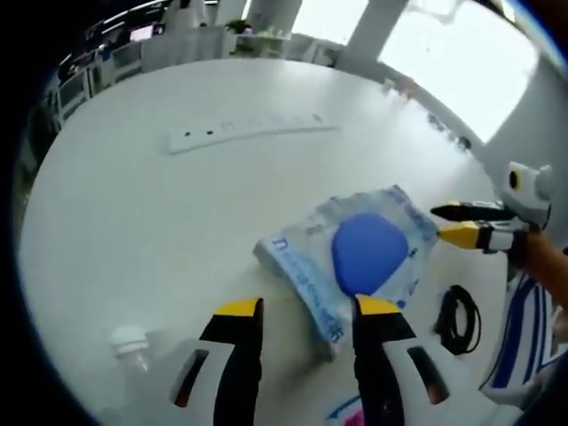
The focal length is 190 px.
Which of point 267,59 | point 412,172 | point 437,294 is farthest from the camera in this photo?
point 267,59

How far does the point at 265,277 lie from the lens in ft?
0.487

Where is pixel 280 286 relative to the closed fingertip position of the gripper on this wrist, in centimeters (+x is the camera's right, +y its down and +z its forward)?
(-1.5, 0.5, 2.3)

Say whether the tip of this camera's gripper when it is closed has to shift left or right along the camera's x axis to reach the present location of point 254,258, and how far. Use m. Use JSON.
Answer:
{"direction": "left", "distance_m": 0.038}

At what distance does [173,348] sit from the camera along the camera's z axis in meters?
0.092

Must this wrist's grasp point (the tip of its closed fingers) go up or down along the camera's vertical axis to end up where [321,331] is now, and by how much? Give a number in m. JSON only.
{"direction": "down", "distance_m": 0.029}

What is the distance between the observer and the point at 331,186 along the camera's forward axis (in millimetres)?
227

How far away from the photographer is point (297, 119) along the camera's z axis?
0.300 meters

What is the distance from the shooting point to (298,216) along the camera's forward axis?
0.623 feet

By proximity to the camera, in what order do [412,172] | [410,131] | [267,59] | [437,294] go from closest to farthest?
1. [437,294]
2. [412,172]
3. [410,131]
4. [267,59]

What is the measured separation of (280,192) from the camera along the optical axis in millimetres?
200

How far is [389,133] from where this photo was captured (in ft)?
1.322

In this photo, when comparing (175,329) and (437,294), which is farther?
(437,294)

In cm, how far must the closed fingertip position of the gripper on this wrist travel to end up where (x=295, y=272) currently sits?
1.5

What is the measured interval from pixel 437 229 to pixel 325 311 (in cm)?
18.9

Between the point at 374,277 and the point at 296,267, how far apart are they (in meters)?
0.078

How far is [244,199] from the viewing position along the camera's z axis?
18.2 centimetres

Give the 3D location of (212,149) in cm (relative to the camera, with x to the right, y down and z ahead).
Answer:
(-11.2, -8.7, 20.7)

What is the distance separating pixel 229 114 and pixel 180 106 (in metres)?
0.111

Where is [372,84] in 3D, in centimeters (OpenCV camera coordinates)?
(39.6, -75.5, 81.1)

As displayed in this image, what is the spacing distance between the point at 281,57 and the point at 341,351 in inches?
103.93

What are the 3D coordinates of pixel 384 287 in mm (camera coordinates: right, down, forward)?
(83, 68, 167)

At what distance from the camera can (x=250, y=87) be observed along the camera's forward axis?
0.342m

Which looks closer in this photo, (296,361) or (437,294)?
(296,361)

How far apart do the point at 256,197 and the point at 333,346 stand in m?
0.153

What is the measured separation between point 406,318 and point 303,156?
235 millimetres
